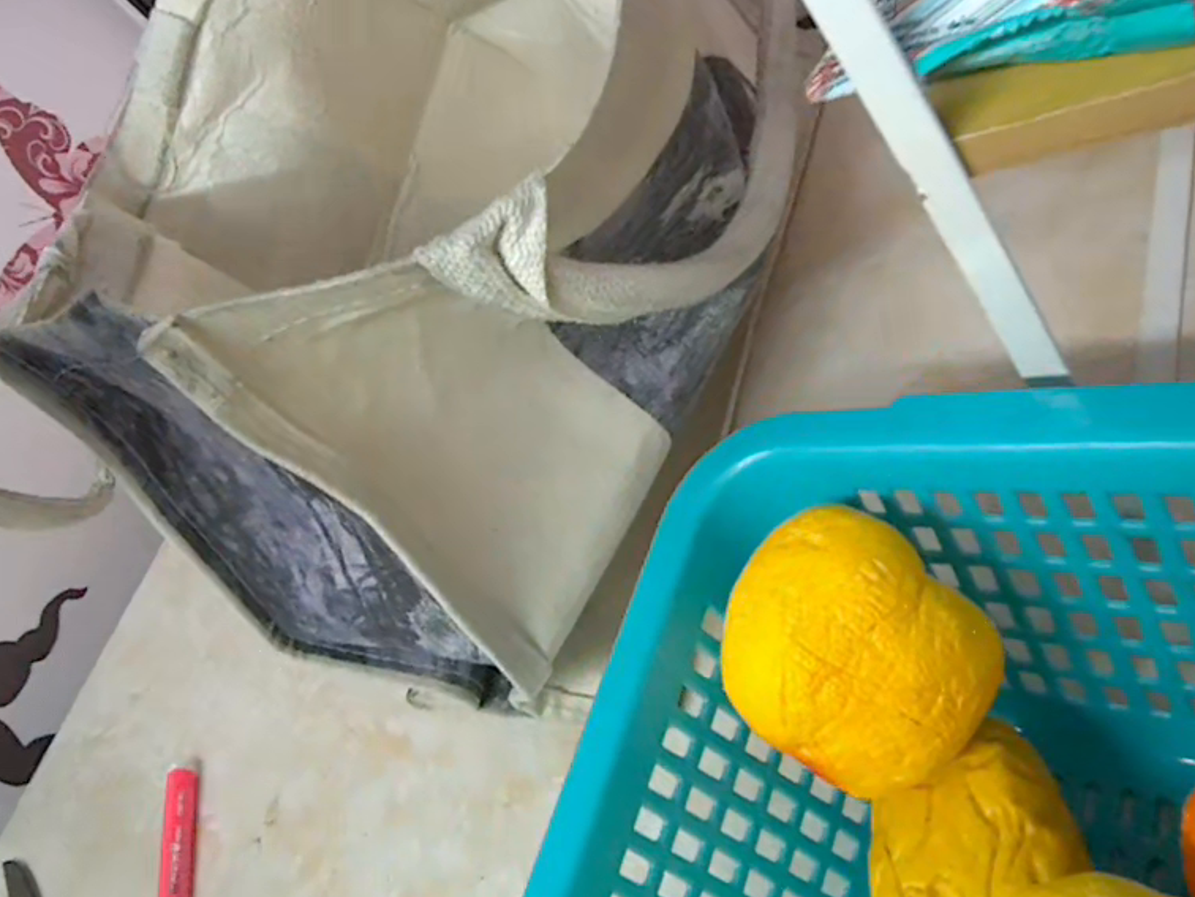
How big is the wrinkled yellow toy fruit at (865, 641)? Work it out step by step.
True size ≈ 5.3 cm
Endpoints: (787, 752), (922, 562)
Size in the image = √((922 − 787)² + (752 − 562)²) = 233 px
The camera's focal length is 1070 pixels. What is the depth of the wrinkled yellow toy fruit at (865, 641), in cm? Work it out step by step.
Distance = focal length × true size / size in the image = 1070 × 5.3 / 233 = 24.3 cm
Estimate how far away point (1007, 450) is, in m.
0.246
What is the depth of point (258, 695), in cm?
59.7
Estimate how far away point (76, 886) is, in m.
0.613
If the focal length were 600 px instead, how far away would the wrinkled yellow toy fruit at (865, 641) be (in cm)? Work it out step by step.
Distance = focal length × true size / size in the image = 600 × 5.3 / 233 = 13.6 cm
